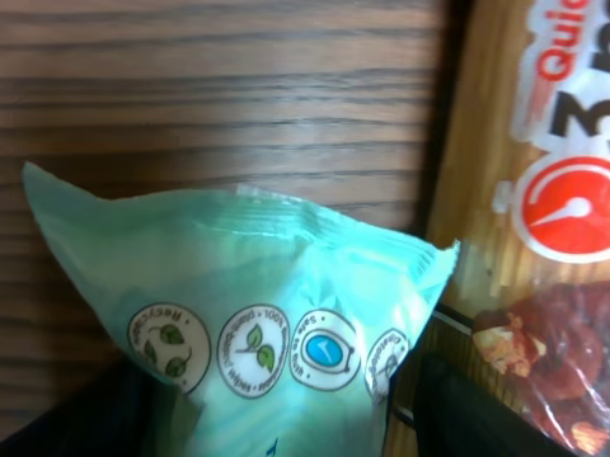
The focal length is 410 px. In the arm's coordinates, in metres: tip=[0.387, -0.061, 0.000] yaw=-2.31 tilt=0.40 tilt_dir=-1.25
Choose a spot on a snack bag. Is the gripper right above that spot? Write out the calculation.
Snack bag: pixel (257, 296)
Where the gripper would land: (270, 375)
Offset right in the image ≈ -0.007 m
Offset up in the image ≈ 0.025 m
Image right, in the arm's axes = (cos(yaw), sin(yaw)) = (cos(-2.31), sin(-2.31)) = (-0.674, -0.739)
Image up, in the arm's axes = (-sin(yaw), cos(yaw)) = (0.739, -0.674)
Move = offset right × image right + offset up × image up = -0.007 × (-0.674, -0.739) + 0.025 × (0.739, -0.674) = (0.023, -0.012) m
New position = tip + move = (0.387, -0.061) + (0.023, -0.012) = (0.410, -0.073) m
Distance to move = √(0.023² + (-0.012)²) = 0.026 m
Lined up (within 0.02 m)? 0.026 ≥ 0.02, so no
